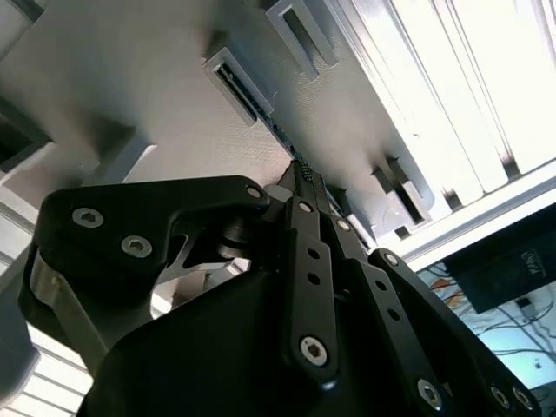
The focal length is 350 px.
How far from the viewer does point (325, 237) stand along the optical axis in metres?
0.12

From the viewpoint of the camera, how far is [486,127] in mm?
201

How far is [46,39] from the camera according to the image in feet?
0.54

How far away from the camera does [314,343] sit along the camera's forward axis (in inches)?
2.68

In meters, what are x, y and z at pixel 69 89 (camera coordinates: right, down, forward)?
(-0.107, -0.060, 0.176)

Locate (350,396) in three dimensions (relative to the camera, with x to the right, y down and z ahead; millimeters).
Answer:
(14, 38, 67)

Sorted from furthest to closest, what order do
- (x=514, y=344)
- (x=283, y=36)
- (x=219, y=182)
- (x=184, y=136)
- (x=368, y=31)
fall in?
(x=514, y=344), (x=184, y=136), (x=368, y=31), (x=283, y=36), (x=219, y=182)

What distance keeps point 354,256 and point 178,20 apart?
135 mm

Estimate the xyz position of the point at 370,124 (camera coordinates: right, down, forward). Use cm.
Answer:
(5.2, -4.5, 19.2)

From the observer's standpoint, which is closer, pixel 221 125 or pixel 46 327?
pixel 46 327

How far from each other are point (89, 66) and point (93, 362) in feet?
0.50

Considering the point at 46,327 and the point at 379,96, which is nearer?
the point at 46,327

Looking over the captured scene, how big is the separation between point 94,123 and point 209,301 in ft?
0.51

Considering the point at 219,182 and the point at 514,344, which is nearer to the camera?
the point at 219,182

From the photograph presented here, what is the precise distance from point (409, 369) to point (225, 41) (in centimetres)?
15.7

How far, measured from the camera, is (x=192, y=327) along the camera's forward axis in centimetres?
6.7

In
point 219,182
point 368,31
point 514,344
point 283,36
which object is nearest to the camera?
point 219,182

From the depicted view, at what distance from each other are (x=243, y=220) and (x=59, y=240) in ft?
0.17

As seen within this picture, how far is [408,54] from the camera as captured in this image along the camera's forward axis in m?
0.18

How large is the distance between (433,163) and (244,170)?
11.7 centimetres

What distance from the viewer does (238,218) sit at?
11.0cm

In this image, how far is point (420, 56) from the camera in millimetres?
177

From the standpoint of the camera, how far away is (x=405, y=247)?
253 millimetres
